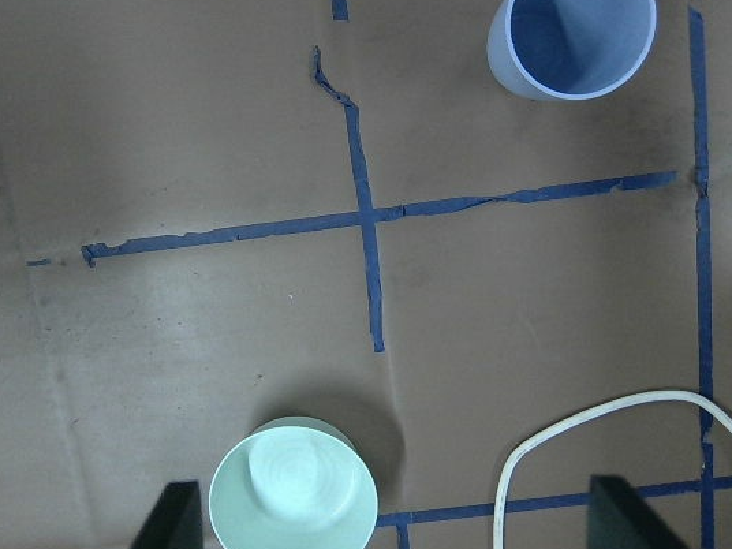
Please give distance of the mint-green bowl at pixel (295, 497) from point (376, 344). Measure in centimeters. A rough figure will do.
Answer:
14
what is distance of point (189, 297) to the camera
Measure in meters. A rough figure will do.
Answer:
0.46
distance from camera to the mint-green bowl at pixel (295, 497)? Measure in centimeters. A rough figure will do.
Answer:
49
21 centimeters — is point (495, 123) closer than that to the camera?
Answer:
No.
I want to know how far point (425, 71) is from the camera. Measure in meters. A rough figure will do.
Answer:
0.43
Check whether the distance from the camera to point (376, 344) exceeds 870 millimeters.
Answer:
No.
